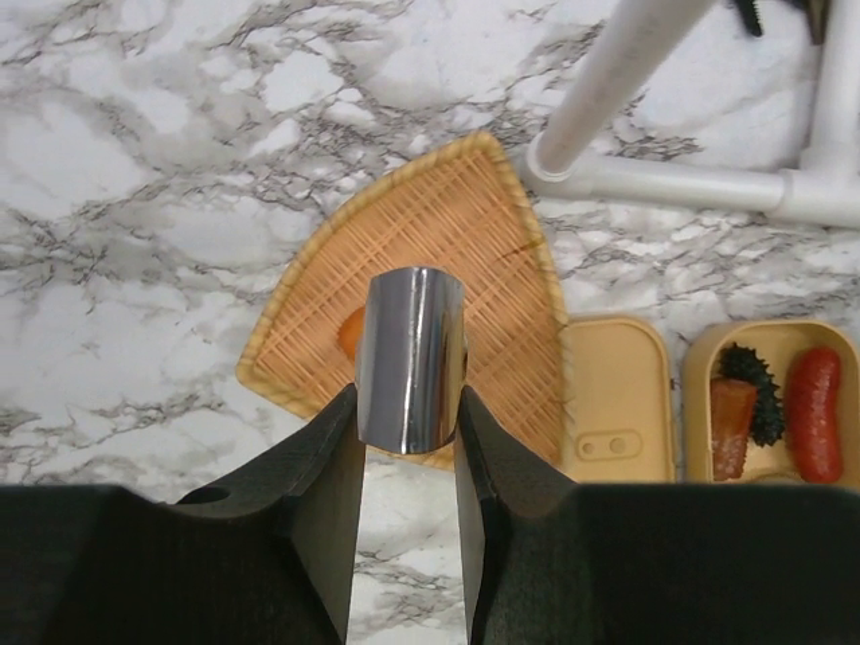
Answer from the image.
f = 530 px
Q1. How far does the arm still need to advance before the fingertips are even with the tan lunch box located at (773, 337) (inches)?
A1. 6.0

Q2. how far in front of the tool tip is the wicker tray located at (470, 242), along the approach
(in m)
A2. 0.201

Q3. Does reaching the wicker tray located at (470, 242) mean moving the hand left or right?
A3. right

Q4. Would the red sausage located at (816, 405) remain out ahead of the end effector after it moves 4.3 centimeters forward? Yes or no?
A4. Yes

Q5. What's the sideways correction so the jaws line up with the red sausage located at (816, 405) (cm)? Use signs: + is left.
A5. -26.5

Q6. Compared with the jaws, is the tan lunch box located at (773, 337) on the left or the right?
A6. right

